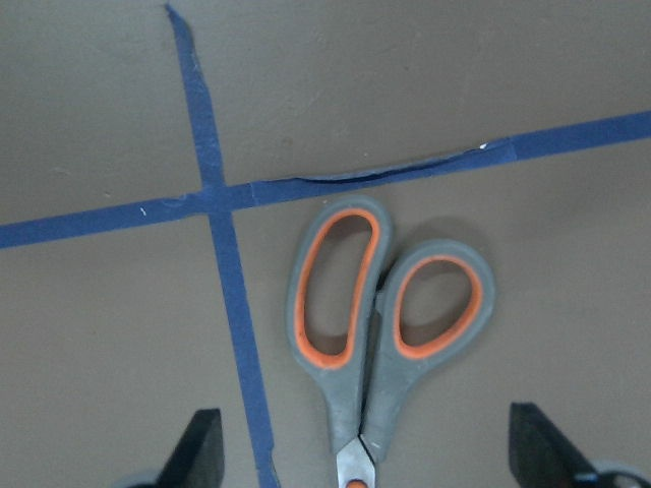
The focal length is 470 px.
In the real scene, the scissors at column 382, row 336 and pixel column 416, row 21 are separated by 0.122 meters, point to point.
In the real scene, pixel column 12, row 302 and pixel column 622, row 436 are separated by 0.262 meters, point to point.
In the real scene, pixel column 541, row 449 and pixel column 387, row 111 are separated by 0.127 meters, point to point.
In the real scene, pixel column 279, row 246 and pixel column 544, row 32 are separated by 0.131 meters, point to point.
The camera is separated from the scissors at column 382, row 336 by 0.188 meters.
The z-distance from the camera to pixel column 279, row 246 is 0.193 meters.
